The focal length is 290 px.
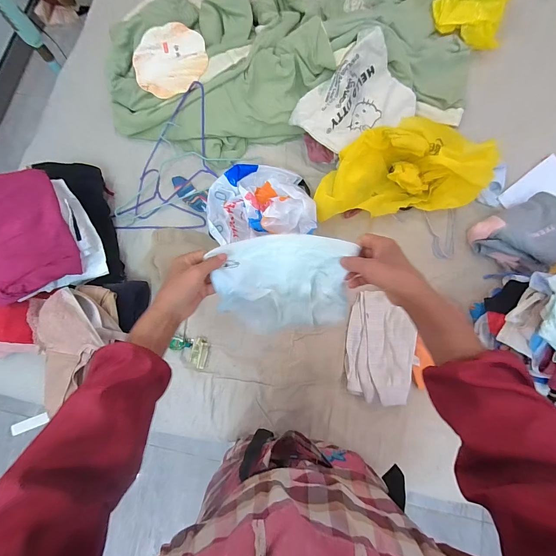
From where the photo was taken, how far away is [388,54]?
0.802 meters

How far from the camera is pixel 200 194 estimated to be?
803 mm

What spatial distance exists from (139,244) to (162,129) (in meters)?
0.321

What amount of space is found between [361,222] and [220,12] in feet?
2.632

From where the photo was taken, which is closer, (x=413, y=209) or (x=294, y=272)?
(x=294, y=272)

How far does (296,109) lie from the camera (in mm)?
781

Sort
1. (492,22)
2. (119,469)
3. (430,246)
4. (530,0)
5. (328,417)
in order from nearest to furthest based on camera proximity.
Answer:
(119,469) → (328,417) → (430,246) → (492,22) → (530,0)

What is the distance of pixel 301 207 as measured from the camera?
26.95 inches

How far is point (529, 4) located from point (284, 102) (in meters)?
1.003

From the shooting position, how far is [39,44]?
1246mm

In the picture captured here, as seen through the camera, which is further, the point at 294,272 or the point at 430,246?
the point at 430,246

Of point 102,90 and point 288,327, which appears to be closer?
point 288,327

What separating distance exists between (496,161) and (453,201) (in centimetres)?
11.4

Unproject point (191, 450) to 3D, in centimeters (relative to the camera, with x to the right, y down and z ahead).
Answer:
(-38.4, 76.6, 125.9)

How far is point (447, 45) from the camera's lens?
0.897 m

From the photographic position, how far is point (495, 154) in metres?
0.650

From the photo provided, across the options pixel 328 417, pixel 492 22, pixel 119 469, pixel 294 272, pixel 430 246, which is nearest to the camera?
pixel 119 469

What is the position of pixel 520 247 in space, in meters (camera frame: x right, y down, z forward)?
(0.581, -0.072, 0.689)

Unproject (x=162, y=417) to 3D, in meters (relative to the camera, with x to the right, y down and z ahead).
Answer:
(-0.293, 0.351, 0.716)

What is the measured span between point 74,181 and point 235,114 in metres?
0.474

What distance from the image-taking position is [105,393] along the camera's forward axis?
309 mm

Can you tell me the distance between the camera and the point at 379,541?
0.661 feet

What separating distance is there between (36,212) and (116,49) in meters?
0.550
